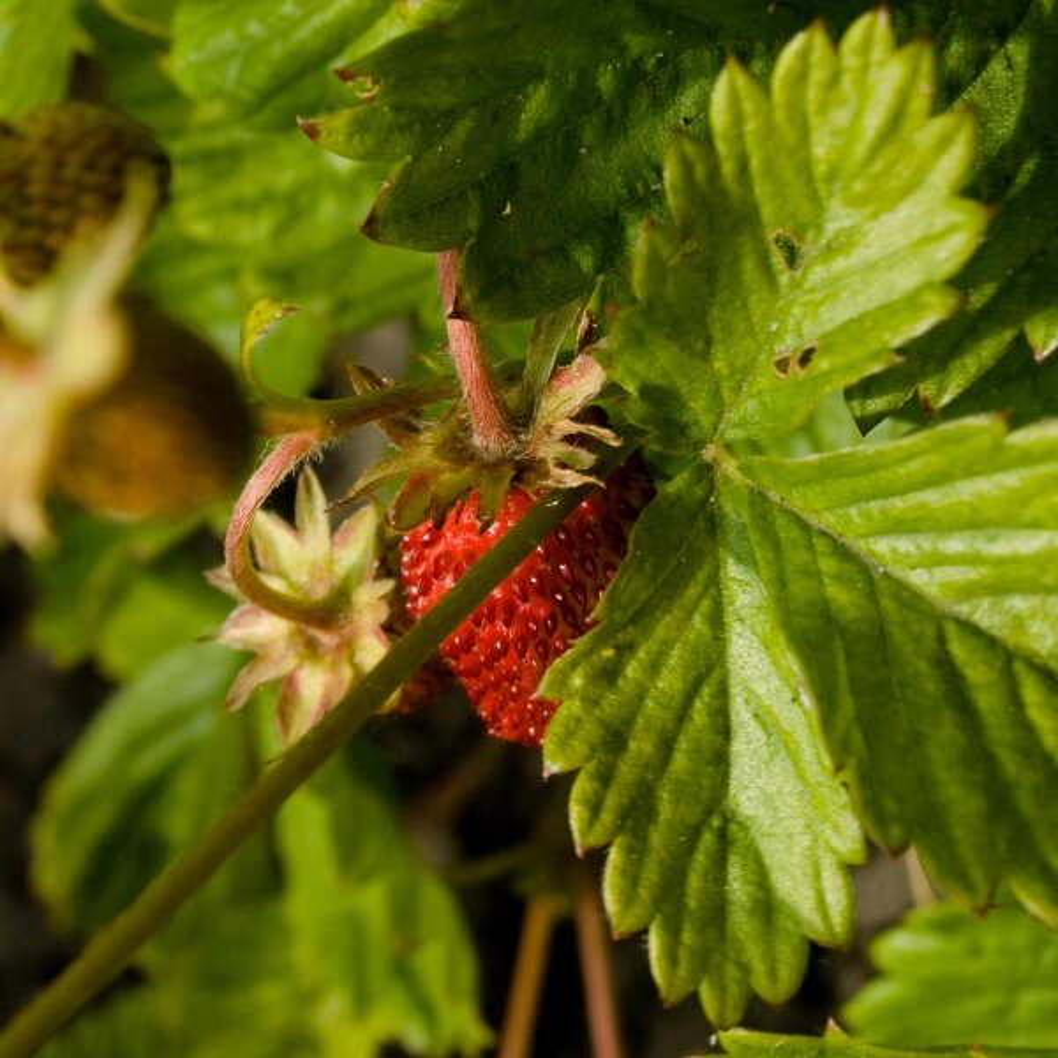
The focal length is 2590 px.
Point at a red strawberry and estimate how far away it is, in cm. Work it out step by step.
Location: (524, 595)
Edge pixels: (461, 683), (630, 461)
Apparent size = √((630 − 461)² + (683 − 461)²) = 279 px
Physical size ≈ 1.3 cm
Distance = focal length × physical size / apparent size = 2590 × 1.3 / 279 = 12.1 cm
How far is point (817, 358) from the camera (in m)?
0.12
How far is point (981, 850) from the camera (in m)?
0.11
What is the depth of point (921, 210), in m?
0.11
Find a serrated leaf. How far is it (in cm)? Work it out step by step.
Location: (702, 762)
Edge pixels: (660, 498), (739, 1016)
Apparent size = √((739 − 660)² + (1016 − 498)²) = 524 px
Physical size ≈ 2.4 cm
Distance = focal length × physical size / apparent size = 2590 × 2.4 / 524 = 11.9 cm
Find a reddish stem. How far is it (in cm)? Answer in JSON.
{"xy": [475, 369], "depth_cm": 11.9}
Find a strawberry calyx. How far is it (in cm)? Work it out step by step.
Location: (492, 425)
Edge pixels: (344, 499), (591, 358)
Apparent size = √((591 − 344)² + (499 − 358)²) = 284 px
Physical size ≈ 1.3 cm
Distance = focal length × physical size / apparent size = 2590 × 1.3 / 284 = 11.9 cm
